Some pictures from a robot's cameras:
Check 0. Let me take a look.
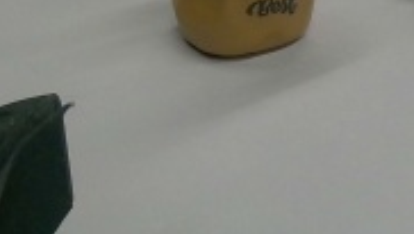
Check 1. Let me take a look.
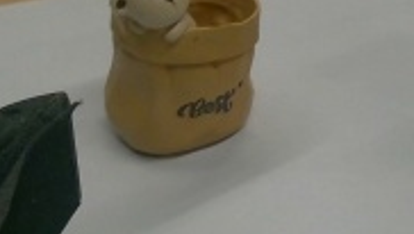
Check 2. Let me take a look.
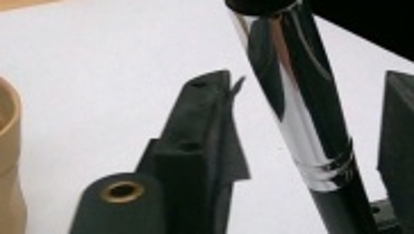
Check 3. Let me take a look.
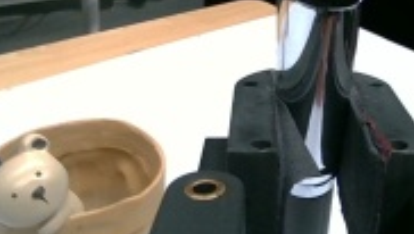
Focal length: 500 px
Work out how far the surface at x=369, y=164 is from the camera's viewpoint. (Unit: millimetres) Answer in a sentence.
Along the camera's viewing axis, the surface at x=369, y=164 is 78 millimeters out.
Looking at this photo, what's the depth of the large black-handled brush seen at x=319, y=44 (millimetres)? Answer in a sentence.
Relative to the camera, the large black-handled brush seen at x=319, y=44 sits at a depth of 83 millimeters.
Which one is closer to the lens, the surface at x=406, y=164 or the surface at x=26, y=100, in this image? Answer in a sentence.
Of the surface at x=406, y=164 and the surface at x=26, y=100, the camera is closer to the surface at x=406, y=164.
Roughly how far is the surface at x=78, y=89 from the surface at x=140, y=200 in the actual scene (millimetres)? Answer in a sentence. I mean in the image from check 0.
distance from the surface at x=78, y=89 to the surface at x=140, y=200 is roughly 84 millimeters
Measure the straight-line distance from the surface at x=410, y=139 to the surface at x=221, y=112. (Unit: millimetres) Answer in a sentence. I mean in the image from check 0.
The real-world distance between the surface at x=410, y=139 and the surface at x=221, y=112 is approximately 93 millimeters.
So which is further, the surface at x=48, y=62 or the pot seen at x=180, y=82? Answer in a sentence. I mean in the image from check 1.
In terms of distance to the camera, between the surface at x=48, y=62 and the pot seen at x=180, y=82 the larger belongs to the surface at x=48, y=62.
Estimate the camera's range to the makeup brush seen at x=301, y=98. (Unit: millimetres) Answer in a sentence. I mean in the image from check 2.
Relative to the camera, the makeup brush seen at x=301, y=98 sits at a depth of 84 millimeters.
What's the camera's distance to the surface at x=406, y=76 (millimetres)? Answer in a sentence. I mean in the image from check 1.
Relative to the camera, the surface at x=406, y=76 sits at a depth of 356 millimeters.
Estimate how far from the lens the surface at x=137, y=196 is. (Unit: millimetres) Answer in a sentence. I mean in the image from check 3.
The camera is separated from the surface at x=137, y=196 by 211 millimeters.
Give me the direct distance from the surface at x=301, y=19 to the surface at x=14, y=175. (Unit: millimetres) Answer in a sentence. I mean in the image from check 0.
As the crow flies, the surface at x=301, y=19 to the surface at x=14, y=175 is 235 millimeters.
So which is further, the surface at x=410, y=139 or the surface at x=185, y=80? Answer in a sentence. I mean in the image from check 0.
Seen from the camera, of the surface at x=410, y=139 and the surface at x=185, y=80 the further one is the surface at x=185, y=80.
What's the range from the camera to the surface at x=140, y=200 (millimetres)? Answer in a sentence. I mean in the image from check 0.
The distance between the lens and the surface at x=140, y=200 is 203 millimeters.
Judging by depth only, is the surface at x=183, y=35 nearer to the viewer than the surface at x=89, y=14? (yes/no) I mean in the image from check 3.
Yes.
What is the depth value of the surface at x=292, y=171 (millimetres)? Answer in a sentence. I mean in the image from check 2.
The camera sees the surface at x=292, y=171 at a depth of 322 millimeters.
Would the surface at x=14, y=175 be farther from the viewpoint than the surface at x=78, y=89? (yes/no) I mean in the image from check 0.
No.
